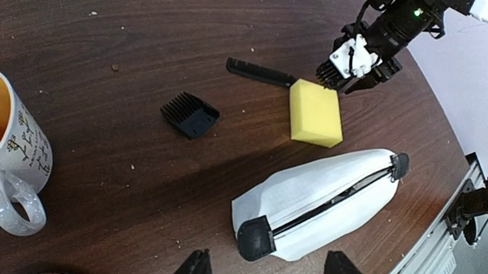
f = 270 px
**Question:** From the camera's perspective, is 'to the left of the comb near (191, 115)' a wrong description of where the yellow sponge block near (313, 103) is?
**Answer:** yes

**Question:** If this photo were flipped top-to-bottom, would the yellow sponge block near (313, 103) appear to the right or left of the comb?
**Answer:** right

